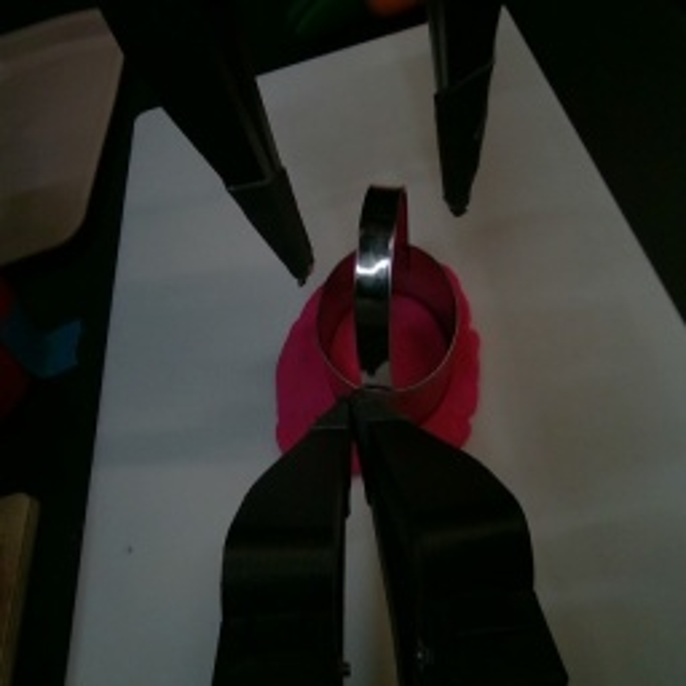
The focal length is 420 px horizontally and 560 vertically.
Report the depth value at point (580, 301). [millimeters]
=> It's 184 mm away.
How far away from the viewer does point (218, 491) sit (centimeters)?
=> Depth: 17.3 cm.
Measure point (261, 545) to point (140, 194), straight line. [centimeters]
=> approx 23.3 cm
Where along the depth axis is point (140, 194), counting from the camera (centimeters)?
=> Somewhere near 25.4 cm.
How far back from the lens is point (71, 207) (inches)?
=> Roughly 10.1 in.
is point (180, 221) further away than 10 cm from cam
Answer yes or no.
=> yes
